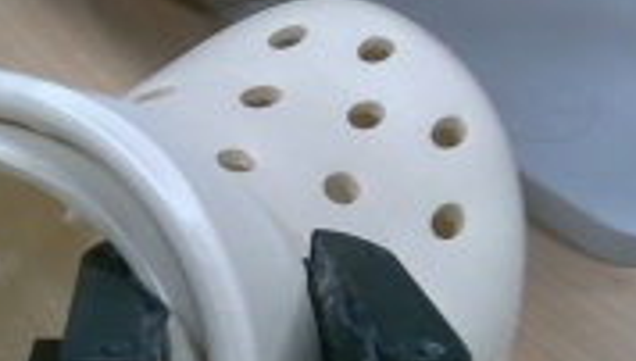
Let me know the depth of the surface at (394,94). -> roughly 16.6 cm
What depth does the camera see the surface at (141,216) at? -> roughly 8.7 cm
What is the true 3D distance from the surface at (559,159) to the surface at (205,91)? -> roughly 11.5 cm
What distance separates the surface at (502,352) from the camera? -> roughly 15.0 cm
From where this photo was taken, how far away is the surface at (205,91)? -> roughly 15.7 cm
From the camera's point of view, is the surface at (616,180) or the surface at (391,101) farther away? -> the surface at (616,180)
